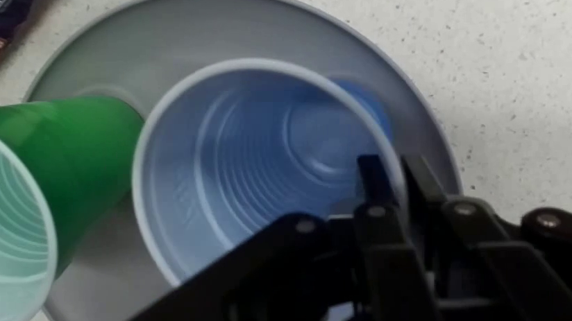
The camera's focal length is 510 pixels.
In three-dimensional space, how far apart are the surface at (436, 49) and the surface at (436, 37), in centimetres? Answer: around 0.6 cm
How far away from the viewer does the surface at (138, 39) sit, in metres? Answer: around 0.274 m
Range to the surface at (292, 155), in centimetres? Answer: around 24.4 cm
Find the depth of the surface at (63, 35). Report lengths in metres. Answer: around 0.289 m
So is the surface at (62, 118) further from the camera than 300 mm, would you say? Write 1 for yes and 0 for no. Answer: 0
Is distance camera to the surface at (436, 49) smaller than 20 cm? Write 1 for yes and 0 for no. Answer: 0
